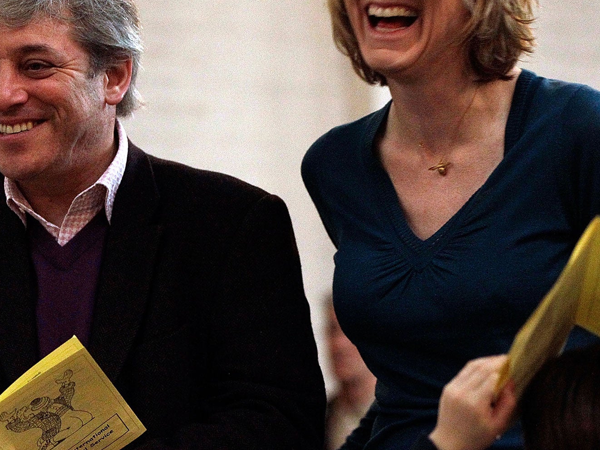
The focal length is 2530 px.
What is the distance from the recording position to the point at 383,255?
4.80 metres

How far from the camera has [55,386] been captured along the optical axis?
13.9ft

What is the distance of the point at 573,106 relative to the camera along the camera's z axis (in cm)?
460

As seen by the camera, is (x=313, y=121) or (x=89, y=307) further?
(x=313, y=121)

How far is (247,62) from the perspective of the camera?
13630 millimetres

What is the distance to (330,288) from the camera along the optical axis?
13.3 metres

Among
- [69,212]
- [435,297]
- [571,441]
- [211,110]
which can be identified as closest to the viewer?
[571,441]

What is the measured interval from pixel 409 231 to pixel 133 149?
3.60 ft

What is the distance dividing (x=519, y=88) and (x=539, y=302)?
2.00 ft

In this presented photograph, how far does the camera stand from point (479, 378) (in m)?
3.69

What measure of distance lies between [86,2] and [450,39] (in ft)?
2.91

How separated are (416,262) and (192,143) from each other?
28.8ft

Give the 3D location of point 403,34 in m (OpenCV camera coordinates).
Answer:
(0.20, -0.36, 4.80)

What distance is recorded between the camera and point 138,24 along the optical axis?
5.63 meters

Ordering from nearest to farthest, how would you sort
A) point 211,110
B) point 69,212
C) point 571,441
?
1. point 571,441
2. point 69,212
3. point 211,110

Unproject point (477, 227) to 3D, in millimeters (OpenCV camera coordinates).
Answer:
(323, 4, 4605)

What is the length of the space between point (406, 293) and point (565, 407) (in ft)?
2.97

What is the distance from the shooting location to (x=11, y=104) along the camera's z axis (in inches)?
202

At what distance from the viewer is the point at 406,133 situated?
511cm

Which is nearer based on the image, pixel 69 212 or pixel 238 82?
pixel 69 212

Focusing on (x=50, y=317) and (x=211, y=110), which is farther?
(x=211, y=110)

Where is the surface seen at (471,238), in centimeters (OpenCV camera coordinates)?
(31, 2, 459)

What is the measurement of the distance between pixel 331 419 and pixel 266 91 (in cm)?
413
